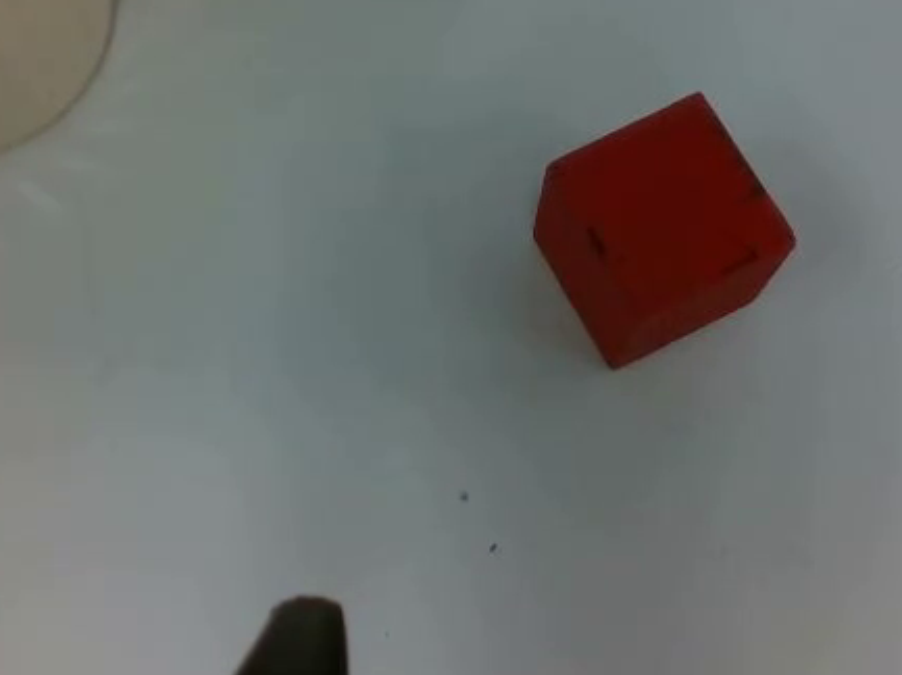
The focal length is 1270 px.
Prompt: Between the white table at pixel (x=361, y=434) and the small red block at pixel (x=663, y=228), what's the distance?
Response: 106 millimeters

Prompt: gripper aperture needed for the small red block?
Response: 67 millimeters

